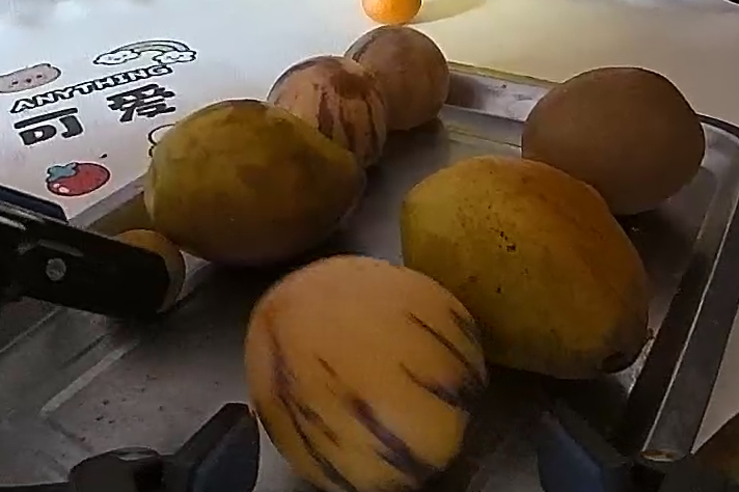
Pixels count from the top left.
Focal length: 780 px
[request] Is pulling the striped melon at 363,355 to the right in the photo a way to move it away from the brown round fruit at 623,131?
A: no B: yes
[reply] A
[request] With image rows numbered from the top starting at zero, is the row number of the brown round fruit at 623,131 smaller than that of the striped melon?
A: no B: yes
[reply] B
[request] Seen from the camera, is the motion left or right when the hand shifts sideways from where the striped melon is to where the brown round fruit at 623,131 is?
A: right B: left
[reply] A
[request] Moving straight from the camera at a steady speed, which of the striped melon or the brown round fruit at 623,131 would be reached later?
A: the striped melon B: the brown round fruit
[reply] B
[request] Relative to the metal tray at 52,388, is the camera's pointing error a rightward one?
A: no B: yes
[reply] B
